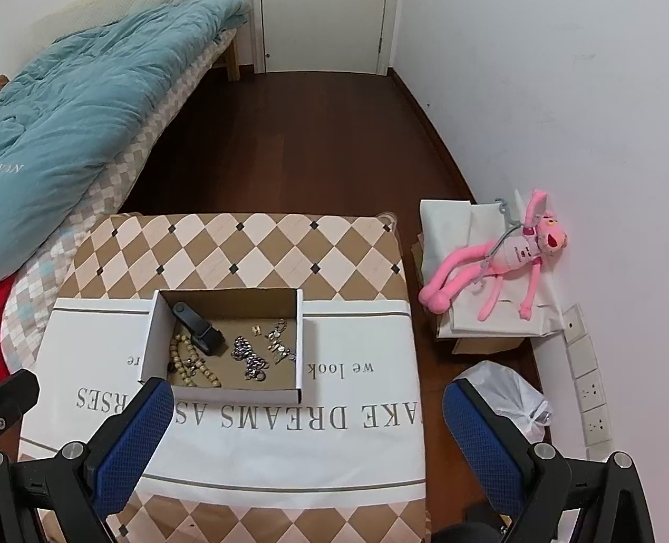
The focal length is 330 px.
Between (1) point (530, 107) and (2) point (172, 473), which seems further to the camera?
(1) point (530, 107)

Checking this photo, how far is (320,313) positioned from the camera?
43.9 cm

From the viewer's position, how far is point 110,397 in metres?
0.33

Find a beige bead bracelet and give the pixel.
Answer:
[185,360]

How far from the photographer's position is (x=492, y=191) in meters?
1.05

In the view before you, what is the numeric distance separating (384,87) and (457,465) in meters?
2.12

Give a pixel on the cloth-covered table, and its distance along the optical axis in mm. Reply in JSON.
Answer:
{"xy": [352, 363], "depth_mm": 401}

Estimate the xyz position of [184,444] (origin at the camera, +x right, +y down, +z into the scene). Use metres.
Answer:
(-0.176, 0.206, 0.317)

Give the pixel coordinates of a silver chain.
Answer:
(249, 355)

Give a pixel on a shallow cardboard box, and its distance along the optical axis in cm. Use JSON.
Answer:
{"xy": [153, 335], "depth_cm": 33.3}

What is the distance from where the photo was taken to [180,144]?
55.03 inches

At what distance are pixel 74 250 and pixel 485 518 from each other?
1139 millimetres

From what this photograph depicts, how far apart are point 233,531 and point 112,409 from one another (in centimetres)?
22.0

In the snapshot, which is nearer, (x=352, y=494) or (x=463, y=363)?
(x=352, y=494)

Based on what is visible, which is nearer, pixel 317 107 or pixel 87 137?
pixel 87 137

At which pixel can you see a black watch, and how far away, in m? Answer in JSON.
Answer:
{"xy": [198, 327], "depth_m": 0.356}

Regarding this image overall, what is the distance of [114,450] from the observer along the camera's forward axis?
61 millimetres

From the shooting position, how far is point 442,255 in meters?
0.83

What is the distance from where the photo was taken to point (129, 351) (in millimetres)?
375

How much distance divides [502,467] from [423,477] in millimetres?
327

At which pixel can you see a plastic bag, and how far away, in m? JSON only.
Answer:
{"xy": [510, 398], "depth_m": 0.671}

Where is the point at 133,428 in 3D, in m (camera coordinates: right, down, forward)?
(-0.057, 0.045, 0.072)

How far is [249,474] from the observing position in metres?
0.31
